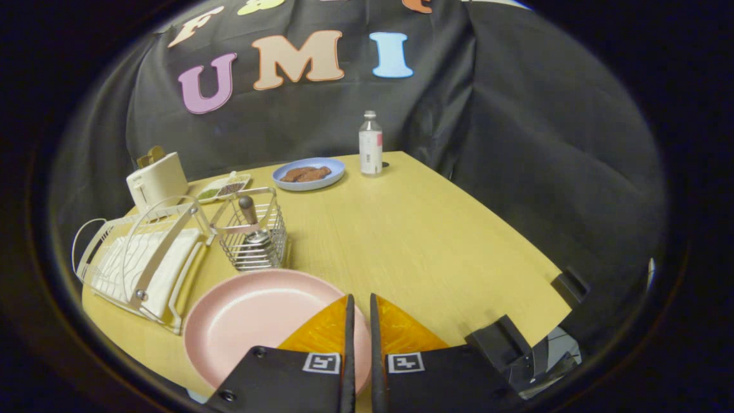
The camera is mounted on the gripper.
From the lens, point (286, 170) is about 59 centimeters away.
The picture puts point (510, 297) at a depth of 23 centimeters.
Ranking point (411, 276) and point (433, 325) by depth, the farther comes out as point (411, 276).
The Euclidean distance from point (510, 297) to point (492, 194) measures 72 centimeters.
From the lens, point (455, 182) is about 101 centimeters away.
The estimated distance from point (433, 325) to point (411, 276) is 9 centimeters.
